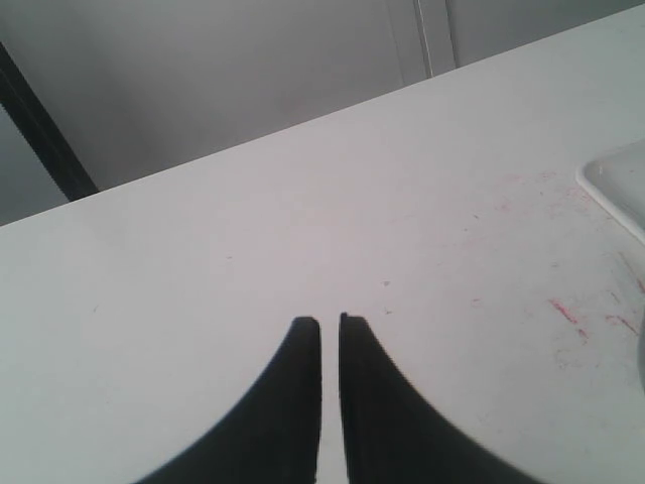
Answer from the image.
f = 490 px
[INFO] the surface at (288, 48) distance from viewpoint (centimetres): 80
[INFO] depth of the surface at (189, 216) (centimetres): 54
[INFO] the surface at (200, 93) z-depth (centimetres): 84
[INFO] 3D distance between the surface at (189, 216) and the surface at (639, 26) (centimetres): 53
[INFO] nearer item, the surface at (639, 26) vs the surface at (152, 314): surface at (152, 314)
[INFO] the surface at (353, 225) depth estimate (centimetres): 45
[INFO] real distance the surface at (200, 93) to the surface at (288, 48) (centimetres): 17
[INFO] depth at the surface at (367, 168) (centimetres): 51
